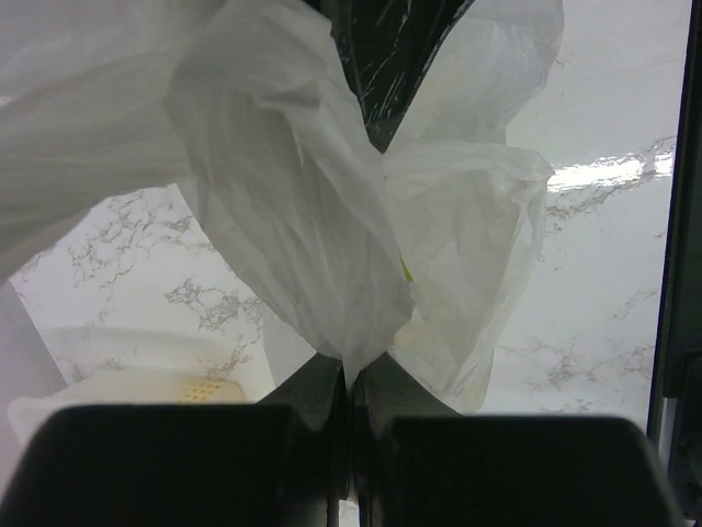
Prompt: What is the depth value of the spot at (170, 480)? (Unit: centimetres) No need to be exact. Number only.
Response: 3

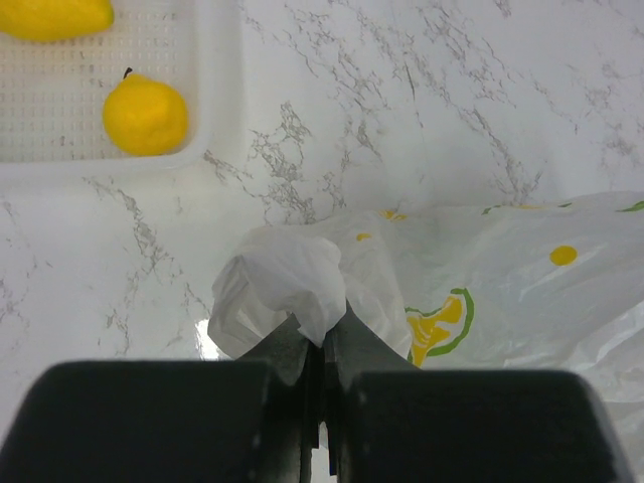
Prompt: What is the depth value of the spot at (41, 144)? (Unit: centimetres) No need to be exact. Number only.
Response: 40

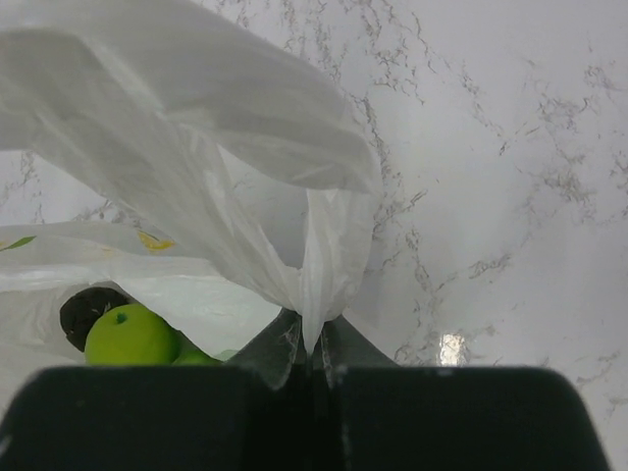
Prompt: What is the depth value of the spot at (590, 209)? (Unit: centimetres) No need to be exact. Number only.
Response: 34

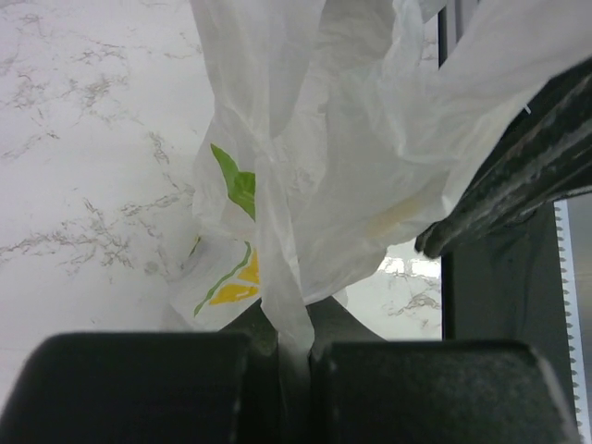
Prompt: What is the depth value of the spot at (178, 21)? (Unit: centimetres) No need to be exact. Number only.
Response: 41

